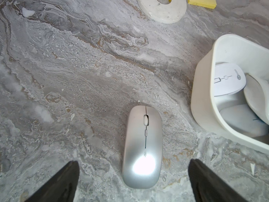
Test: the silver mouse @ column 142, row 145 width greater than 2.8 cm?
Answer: yes
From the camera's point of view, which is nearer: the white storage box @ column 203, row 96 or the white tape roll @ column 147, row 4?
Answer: the white storage box
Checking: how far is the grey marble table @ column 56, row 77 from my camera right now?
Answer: about 20 cm
